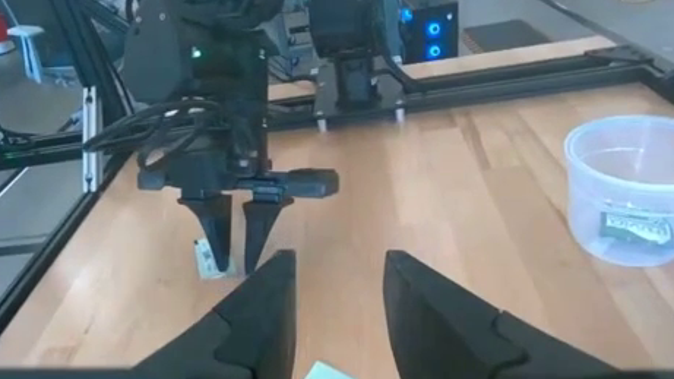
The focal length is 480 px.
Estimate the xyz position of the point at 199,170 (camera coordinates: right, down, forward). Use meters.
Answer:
(-0.108, -0.015, 0.364)

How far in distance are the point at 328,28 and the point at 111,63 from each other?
0.310 m

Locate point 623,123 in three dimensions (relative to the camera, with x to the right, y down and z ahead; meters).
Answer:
(0.231, -0.053, 0.402)

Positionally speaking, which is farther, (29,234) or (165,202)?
(29,234)

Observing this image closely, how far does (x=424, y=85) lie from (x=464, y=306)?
64.0cm

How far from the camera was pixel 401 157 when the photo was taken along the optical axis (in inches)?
22.62

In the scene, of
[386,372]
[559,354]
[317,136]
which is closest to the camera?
[559,354]

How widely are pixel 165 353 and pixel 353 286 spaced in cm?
35.1

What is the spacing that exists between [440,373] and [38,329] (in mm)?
447

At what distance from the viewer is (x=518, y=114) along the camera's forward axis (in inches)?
24.52

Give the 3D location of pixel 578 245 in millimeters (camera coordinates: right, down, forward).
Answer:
(200, 46, 409)

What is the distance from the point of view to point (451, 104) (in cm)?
66.5

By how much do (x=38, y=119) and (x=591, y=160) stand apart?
130.67 inches

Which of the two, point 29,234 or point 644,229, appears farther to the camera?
point 29,234

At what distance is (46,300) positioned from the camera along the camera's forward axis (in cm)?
43.6

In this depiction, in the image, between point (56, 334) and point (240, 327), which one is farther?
point (56, 334)

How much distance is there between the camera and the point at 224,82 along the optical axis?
361mm

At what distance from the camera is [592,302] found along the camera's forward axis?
358mm

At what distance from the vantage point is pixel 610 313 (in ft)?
1.140

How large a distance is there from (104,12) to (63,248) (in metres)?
0.309

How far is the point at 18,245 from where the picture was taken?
1.998 meters

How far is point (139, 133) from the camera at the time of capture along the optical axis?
69.9 cm

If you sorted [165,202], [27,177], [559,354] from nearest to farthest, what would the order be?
[559,354]
[165,202]
[27,177]
